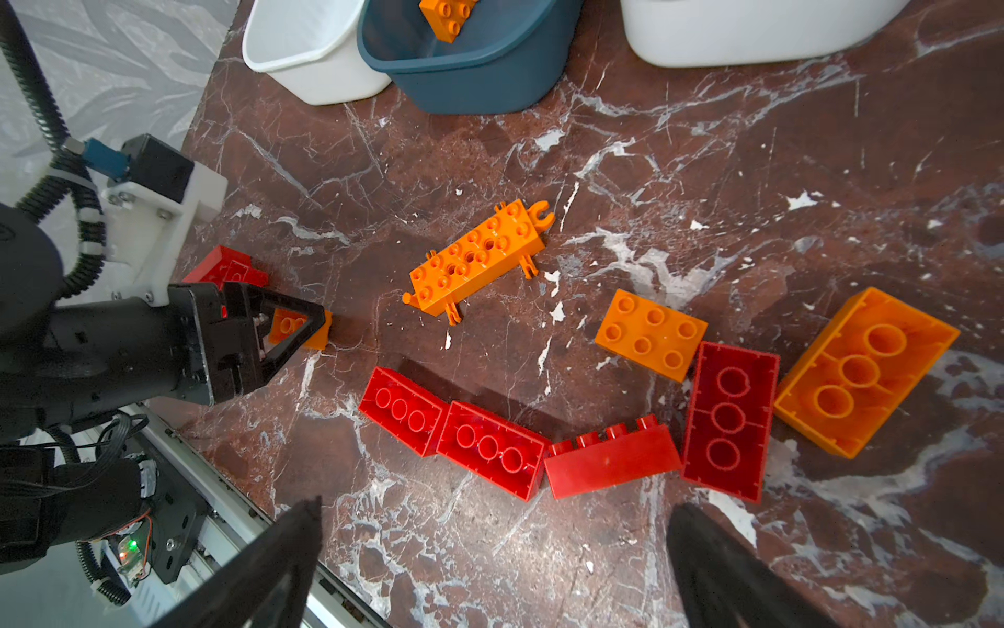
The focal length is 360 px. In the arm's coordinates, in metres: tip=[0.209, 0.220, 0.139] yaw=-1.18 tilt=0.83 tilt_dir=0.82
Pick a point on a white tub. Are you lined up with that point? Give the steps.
White tub: at (681, 33)
Where the gripper would land if lowered straight down: (565, 470)
Offset right in the picture ≈ 0.082 m
Offset up in the picture ≈ 0.223 m
Picture right, in the arm's axes = (cos(yaw), sin(yaw)) = (cos(-1.18), sin(-1.18)) = (0.381, -0.925)
Picture up, in the arm's axes = (-sin(yaw), cos(yaw)) = (0.925, 0.381)
Move = offset right × picture right + offset up × picture up = 0.082 × (0.381, -0.925) + 0.223 × (0.925, 0.381) = (0.238, 0.009) m
Target = tip + move = (0.209, 0.220) + (0.238, 0.009) = (0.447, 0.229) m
Length of the move = √(0.238² + 0.009²) = 0.238 m
Lined up (within 0.02 m)? 0.238 ≥ 0.02, so no
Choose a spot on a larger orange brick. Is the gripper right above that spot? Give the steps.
Larger orange brick: at (880, 343)
Where the gripper would land if lowered straight down: (565, 470)
Offset right in the picture ≈ 0.137 m
Offset up in the picture ≈ 0.053 m
Picture right, in the arm's axes = (cos(yaw), sin(yaw)) = (cos(-1.18), sin(-1.18)) = (0.381, -0.925)
Picture up, in the arm's axes = (-sin(yaw), cos(yaw)) = (0.925, 0.381)
Move = offset right × picture right + offset up × picture up = 0.137 × (0.381, -0.925) + 0.053 × (0.925, 0.381) = (0.101, -0.107) m
Target = tip + move = (0.209, 0.220) + (0.101, -0.107) = (0.310, 0.113) m
Length of the move = √(0.101² + (-0.107)²) = 0.147 m
Lined up (within 0.02 m)? 0.147 ≥ 0.02, so no
